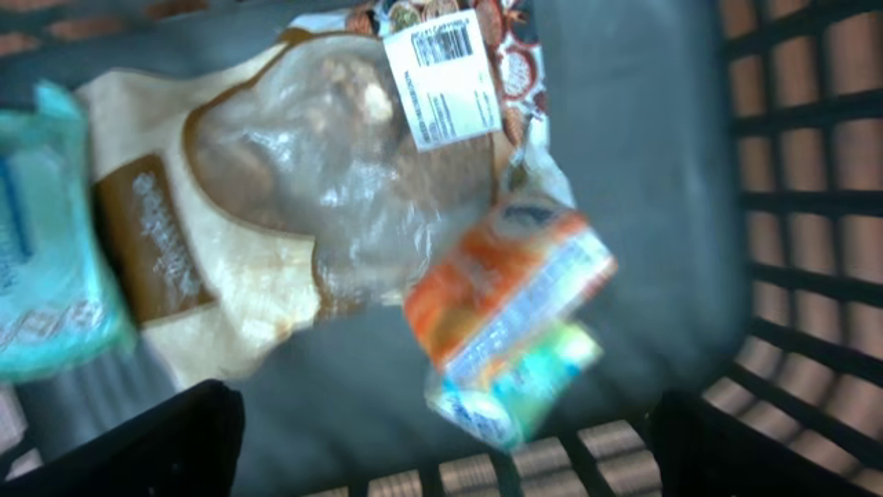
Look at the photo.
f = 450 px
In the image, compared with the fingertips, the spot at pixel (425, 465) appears lower.
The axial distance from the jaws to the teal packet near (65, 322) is 3.1 inches.
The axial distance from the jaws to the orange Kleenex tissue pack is 2.4 inches.
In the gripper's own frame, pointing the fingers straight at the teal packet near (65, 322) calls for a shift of 6.0 inches left and 1.3 inches down.
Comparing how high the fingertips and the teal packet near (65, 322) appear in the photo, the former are lower.
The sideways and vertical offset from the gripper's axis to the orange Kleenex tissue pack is 1.1 inches right and 0.1 inches up.
